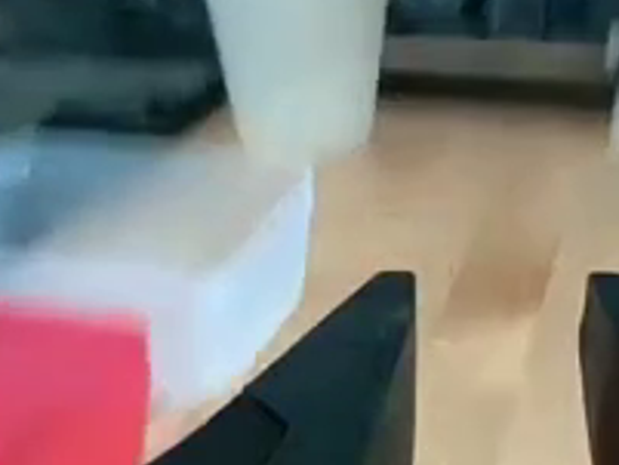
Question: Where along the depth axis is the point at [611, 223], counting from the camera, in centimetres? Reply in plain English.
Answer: Looking through the camera, the point at [611, 223] is about 53.5 centimetres away.

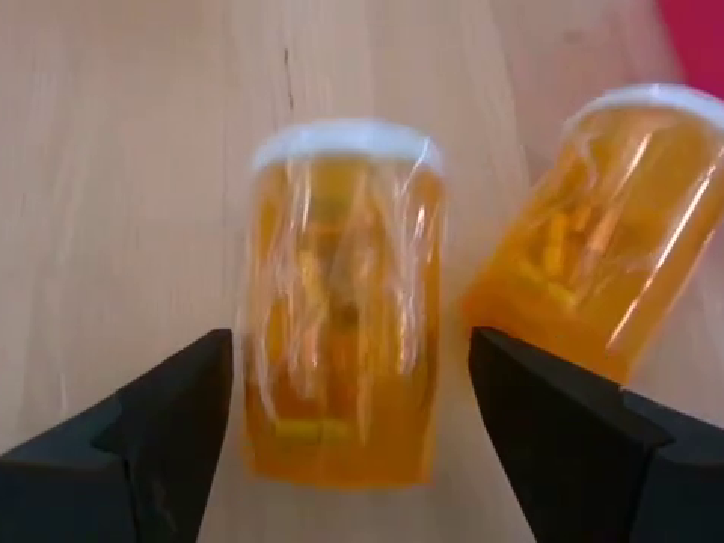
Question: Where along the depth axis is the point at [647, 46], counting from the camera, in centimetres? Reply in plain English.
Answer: Looking through the camera, the point at [647, 46] is about 19.3 centimetres away.

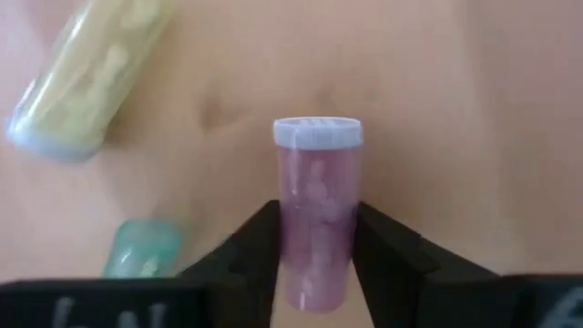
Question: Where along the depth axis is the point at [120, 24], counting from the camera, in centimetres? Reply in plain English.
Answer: Looking through the camera, the point at [120, 24] is about 10.5 centimetres away.

